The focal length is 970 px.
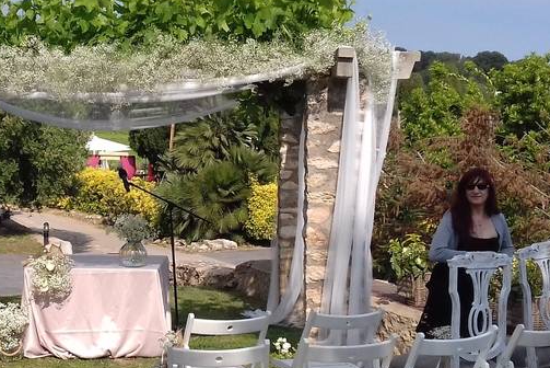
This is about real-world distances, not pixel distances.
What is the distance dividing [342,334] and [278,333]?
1.89 m

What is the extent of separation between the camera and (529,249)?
20.0 feet

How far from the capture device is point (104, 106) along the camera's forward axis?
7.57m

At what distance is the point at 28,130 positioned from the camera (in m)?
18.3

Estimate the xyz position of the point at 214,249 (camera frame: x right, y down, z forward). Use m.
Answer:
(-1.04, 1.12, 16.68)

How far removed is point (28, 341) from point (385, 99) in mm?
3513

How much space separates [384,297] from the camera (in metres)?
10.3

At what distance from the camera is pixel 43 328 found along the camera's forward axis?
794cm

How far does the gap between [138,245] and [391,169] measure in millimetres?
3411

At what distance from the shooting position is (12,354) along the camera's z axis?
26.1 ft

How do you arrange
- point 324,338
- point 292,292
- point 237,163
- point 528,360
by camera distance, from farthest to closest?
point 237,163 → point 292,292 → point 324,338 → point 528,360

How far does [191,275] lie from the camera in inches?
514

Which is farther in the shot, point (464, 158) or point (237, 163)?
point (237, 163)

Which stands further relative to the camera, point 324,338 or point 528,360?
point 324,338

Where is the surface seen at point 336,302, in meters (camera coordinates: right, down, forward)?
(0.45, 0.89, 7.35)

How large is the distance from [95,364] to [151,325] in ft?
1.90

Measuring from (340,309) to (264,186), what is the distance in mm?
9976

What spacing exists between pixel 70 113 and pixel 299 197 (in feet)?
6.93

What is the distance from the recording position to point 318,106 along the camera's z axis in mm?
7829

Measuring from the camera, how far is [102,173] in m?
23.5

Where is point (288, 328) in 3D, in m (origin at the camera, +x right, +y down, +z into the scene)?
(0.12, 1.32, 8.97)

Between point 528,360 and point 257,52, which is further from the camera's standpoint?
point 257,52

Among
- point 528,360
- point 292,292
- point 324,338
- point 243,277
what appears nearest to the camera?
point 528,360
